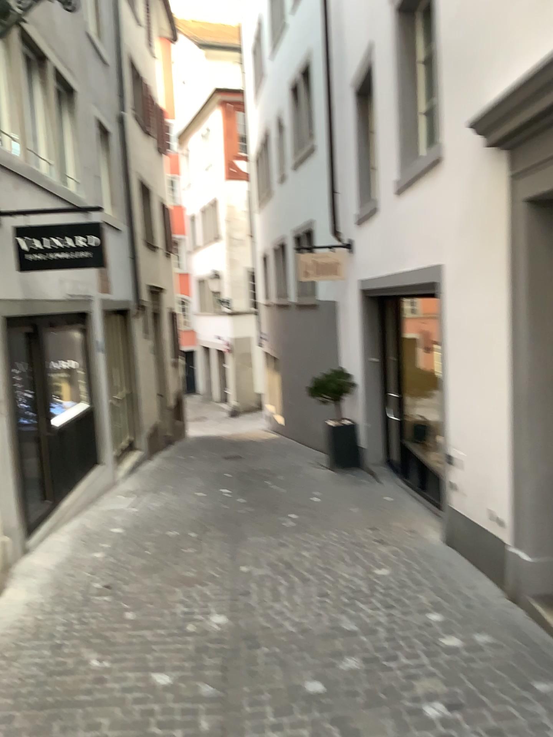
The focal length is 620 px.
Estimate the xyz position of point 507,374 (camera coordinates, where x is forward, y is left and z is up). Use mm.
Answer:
(3711, -1380, -48)

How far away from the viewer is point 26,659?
3.36m

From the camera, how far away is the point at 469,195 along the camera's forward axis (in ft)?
13.4

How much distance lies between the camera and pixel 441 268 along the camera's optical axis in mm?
4629

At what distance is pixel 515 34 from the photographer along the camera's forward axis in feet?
10.9

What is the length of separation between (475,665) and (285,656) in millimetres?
972

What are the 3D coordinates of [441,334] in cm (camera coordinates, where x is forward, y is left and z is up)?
(480, -127, 25)

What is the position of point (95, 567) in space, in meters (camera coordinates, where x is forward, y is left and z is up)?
(4.85, 1.44, -1.58)

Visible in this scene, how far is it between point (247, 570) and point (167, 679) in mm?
1614

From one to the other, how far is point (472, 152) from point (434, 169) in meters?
0.61

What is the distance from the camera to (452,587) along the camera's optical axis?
13.3ft

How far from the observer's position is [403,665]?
3109 mm

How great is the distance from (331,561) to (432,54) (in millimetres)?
3900

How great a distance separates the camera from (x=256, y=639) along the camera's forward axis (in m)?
3.52

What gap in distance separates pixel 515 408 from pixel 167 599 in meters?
2.58

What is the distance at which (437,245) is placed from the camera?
465cm

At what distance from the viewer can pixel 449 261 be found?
4.46 m

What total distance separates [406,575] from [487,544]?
1.96 feet
